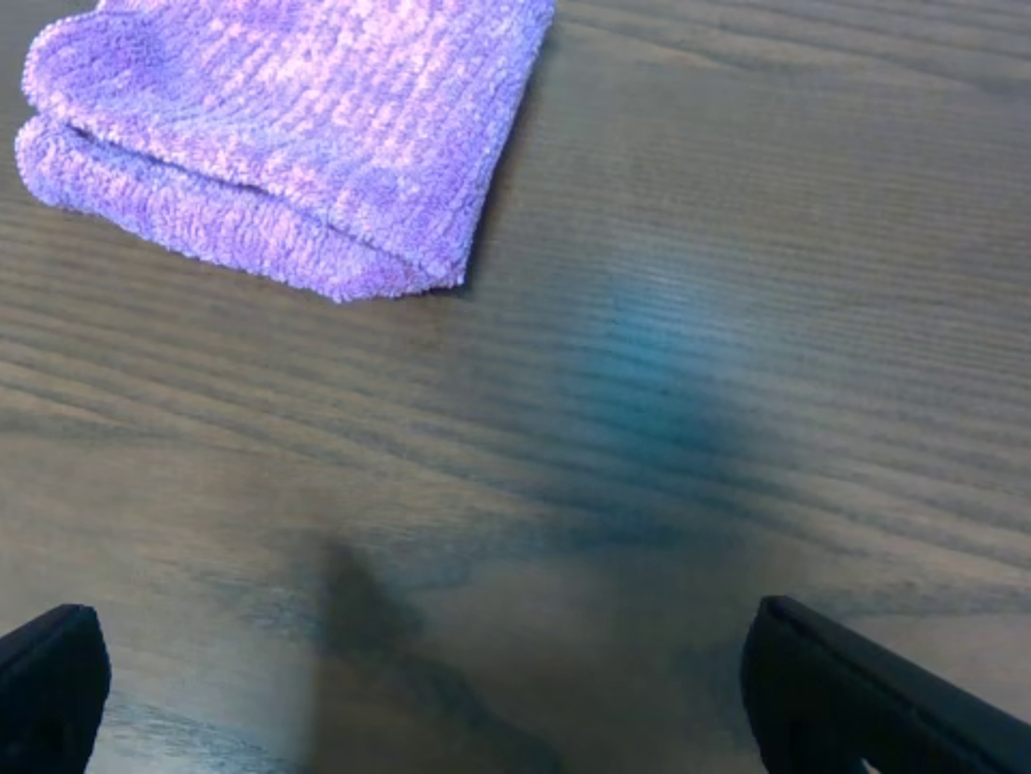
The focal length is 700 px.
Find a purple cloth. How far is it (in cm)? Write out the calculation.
Pixel: (273, 130)
Endpoints: (18, 150), (499, 150)
Size in the image = 499 - 18 = 481 px
Real size ≈ 15.1 cm
Depth = focal length × real size / size in the image = 700 × 15.1 / 481 = 22.0 cm
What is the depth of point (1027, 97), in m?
0.243
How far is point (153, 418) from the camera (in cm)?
20.2
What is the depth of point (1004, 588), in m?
0.169
